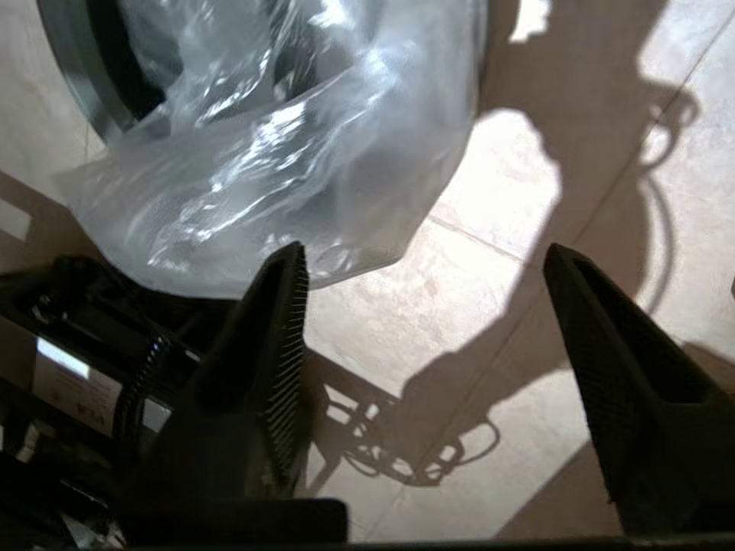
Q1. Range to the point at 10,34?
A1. Looking through the camera, the point at 10,34 is about 63.5 cm away.

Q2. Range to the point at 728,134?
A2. Looking through the camera, the point at 728,134 is about 44.5 cm away.

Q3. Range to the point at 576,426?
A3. Looking through the camera, the point at 576,426 is about 67.2 cm away.

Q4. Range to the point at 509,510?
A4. Looking through the camera, the point at 509,510 is about 79.0 cm away.

